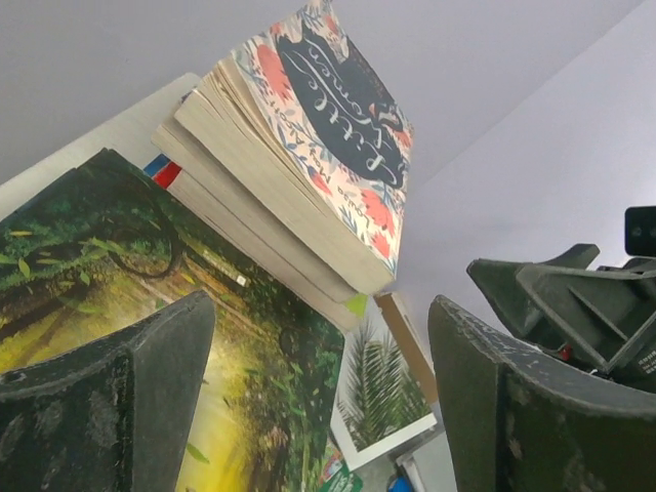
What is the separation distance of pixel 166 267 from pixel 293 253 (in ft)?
0.218

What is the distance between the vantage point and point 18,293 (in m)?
0.139

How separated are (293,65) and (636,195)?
69.8cm

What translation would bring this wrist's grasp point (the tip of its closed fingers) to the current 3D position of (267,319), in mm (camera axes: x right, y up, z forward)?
(-26, -16, 58)

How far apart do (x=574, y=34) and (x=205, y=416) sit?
2.716 feet

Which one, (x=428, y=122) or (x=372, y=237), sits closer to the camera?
(x=372, y=237)

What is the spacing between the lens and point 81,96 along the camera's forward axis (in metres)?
0.468

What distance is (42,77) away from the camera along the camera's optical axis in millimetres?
432

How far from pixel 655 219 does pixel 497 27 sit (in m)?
0.417

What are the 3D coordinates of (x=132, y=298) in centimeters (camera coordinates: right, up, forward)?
(-7.2, -2.0, 16.5)

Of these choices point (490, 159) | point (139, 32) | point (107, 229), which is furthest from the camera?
point (490, 159)

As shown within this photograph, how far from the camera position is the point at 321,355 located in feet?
0.723

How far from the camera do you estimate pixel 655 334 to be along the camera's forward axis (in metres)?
0.277

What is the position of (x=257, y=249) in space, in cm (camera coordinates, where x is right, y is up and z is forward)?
(-3.6, -0.2, 22.8)

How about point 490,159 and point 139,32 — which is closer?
point 139,32

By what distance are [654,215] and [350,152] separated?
0.268 m

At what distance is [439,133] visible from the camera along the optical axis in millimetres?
815

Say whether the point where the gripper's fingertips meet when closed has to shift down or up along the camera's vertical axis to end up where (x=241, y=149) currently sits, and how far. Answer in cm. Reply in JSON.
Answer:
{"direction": "up", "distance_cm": 6.0}

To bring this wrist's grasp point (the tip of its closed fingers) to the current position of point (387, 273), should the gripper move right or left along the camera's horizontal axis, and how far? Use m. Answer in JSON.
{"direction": "right", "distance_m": 0.032}

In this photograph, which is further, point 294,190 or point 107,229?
point 294,190

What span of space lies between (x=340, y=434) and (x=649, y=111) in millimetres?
709

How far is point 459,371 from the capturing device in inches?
4.34

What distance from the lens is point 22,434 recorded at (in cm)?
6.0

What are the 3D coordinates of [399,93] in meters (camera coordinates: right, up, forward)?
(0.109, 0.232, 0.673)

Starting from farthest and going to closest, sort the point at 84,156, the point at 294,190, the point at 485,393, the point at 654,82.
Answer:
the point at 654,82, the point at 84,156, the point at 294,190, the point at 485,393

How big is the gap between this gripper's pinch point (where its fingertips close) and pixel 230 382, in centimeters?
5.8

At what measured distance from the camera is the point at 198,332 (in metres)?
0.133
